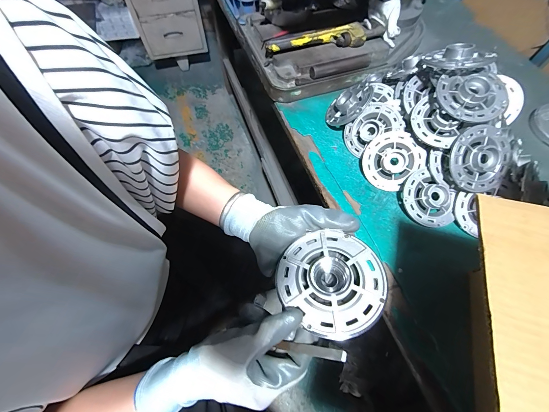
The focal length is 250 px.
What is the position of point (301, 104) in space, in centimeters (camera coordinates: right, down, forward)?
(6.3, -24.3, 60.3)

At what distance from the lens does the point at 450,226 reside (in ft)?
1.526

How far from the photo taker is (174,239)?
1.493 ft

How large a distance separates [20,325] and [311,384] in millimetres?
1011

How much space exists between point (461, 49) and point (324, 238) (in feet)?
1.404

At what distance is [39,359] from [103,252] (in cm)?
9.2

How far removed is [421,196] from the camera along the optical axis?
46.0cm

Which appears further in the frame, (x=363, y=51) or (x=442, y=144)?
(x=363, y=51)

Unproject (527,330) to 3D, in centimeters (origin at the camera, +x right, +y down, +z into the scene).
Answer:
(19.2, 9.4, 19.1)

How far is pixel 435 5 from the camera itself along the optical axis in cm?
84.2

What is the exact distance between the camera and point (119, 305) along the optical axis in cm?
27.9

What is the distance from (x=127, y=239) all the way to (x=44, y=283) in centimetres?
7.4

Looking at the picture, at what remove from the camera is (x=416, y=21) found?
26.19 inches

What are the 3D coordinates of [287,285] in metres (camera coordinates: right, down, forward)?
(0.014, 0.084, 0.265)

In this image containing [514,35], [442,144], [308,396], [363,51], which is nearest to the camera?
[442,144]

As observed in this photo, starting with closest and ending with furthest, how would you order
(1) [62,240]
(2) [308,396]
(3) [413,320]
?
(1) [62,240], (3) [413,320], (2) [308,396]

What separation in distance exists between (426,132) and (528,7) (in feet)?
2.014

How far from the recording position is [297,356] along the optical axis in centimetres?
22.6

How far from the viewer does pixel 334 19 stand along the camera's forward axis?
68.9 cm

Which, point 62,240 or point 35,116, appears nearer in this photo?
point 35,116

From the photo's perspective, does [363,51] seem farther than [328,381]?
No

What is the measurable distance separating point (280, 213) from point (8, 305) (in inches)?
9.49

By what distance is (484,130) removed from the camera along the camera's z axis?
1.384 ft
